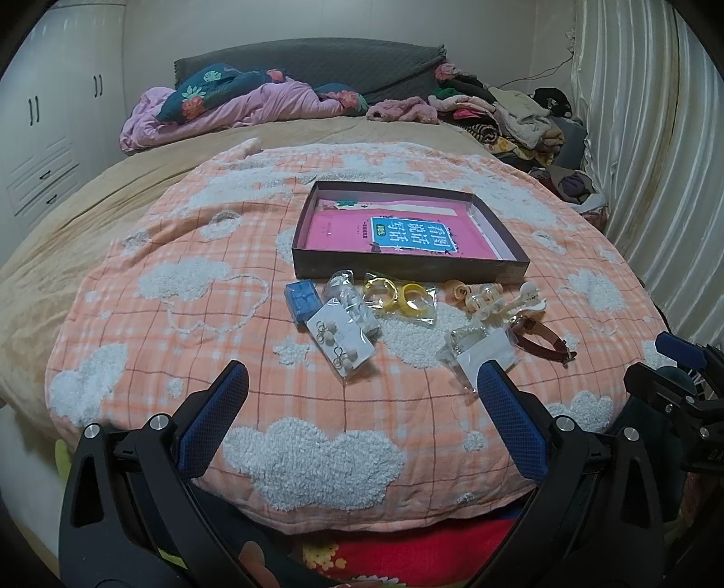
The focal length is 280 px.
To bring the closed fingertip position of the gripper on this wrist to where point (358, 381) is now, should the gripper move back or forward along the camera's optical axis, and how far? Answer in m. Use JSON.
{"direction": "forward", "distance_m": 0.110}

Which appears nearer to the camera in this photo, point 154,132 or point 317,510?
point 317,510

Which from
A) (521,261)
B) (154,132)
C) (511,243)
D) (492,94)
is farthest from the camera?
(492,94)

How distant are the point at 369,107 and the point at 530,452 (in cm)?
167.5

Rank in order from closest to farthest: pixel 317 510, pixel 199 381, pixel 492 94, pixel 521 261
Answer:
pixel 317 510, pixel 199 381, pixel 521 261, pixel 492 94

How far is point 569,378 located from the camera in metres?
0.240

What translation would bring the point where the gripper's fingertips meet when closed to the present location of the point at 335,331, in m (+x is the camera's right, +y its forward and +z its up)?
(-0.023, 0.118, -0.005)

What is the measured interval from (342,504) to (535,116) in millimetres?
2152

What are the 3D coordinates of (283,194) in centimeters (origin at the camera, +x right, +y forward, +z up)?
(-14.8, 49.4, 17.8)

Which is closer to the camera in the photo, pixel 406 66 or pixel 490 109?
pixel 490 109

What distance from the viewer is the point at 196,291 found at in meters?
0.299

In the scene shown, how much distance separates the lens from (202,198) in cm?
49.8

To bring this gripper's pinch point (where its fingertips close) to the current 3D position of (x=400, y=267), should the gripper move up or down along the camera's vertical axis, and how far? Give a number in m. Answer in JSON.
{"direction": "up", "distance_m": 0.058}

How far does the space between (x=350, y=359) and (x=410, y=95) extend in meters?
2.174

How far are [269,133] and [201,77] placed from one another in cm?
69.3

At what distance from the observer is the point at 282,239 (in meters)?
0.387

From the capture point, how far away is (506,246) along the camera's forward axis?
0.382m

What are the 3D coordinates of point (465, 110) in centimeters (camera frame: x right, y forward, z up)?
(66.1, 142.1, 113.1)

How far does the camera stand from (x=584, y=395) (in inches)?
8.93

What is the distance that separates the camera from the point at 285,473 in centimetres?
18.8

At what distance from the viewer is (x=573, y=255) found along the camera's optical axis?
417mm

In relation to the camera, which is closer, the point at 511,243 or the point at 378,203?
the point at 511,243

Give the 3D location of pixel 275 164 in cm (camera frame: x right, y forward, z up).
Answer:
(-22.2, 64.6, 31.8)

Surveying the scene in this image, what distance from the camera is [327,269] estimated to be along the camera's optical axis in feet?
1.042

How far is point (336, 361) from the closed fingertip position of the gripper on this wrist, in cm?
11.8

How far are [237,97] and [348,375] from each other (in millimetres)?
1619

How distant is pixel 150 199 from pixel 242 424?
64.0cm
